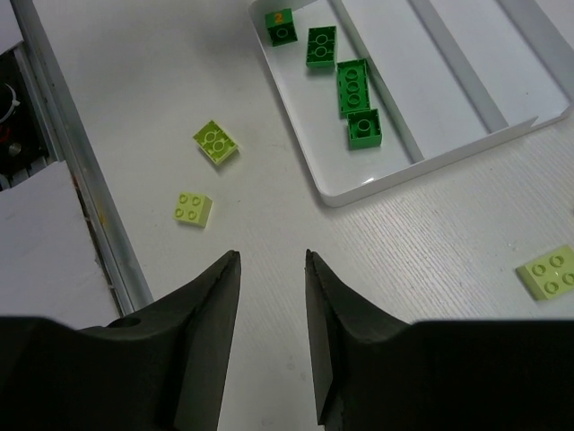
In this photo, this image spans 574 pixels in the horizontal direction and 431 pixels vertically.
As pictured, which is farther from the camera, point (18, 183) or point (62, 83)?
point (62, 83)

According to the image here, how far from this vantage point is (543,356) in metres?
0.032

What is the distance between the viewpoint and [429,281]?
0.326 meters

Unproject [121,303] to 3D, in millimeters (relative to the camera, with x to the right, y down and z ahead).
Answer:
(-184, 92, 386)

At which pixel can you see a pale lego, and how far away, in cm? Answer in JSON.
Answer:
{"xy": [552, 272], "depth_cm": 28.9}

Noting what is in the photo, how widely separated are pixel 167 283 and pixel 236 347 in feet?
0.341

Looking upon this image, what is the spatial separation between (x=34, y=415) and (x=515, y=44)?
470 mm

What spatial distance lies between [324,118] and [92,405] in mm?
378

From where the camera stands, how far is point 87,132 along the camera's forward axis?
46.2 cm

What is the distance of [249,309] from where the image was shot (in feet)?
1.163

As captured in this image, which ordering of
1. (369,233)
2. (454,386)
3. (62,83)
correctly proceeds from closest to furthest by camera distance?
(454,386), (369,233), (62,83)

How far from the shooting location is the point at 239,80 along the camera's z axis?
0.430 meters

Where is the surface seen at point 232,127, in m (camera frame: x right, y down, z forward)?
(-0.064, -0.110, 0.414)

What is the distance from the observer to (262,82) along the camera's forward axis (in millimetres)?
423

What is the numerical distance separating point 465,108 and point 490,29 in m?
0.099

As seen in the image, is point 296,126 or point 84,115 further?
point 84,115

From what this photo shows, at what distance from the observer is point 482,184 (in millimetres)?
338

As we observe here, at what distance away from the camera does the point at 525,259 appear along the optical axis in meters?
0.313
